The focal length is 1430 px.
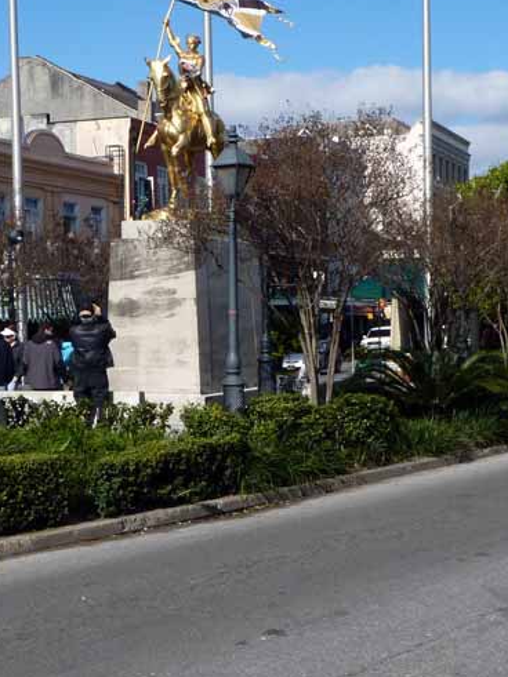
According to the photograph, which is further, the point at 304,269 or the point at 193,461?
the point at 304,269

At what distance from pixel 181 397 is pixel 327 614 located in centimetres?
1173

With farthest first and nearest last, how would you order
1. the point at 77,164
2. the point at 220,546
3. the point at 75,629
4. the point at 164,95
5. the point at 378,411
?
the point at 77,164 → the point at 164,95 → the point at 378,411 → the point at 220,546 → the point at 75,629

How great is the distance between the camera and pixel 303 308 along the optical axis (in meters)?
19.3

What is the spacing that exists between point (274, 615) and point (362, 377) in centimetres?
1174

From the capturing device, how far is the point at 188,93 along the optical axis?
20.7m

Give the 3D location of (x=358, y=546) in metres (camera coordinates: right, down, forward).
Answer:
(0.83, 1.65, 11.32)

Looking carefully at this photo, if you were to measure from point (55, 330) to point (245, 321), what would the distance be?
1579 centimetres

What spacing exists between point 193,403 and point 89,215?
31.0 meters

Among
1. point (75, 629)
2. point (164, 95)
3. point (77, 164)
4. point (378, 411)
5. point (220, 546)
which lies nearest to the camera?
point (75, 629)

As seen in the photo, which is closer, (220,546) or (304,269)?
(220,546)

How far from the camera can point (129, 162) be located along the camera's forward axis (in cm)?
5283

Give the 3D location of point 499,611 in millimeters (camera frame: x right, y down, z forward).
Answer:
(1474, 1645, 8575)

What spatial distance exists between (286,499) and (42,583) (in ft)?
16.0

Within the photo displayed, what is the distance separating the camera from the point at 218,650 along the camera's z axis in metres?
7.73

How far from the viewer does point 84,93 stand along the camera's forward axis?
183 ft

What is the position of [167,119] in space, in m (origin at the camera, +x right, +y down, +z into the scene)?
(-1.25, -3.19, 20.80)

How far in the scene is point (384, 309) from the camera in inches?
1915

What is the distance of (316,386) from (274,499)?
4727 mm

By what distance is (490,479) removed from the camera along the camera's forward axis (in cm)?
1600

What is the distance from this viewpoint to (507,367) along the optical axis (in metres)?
21.8

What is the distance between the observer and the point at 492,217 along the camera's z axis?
78.9 ft

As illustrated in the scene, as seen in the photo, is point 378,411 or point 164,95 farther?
point 164,95
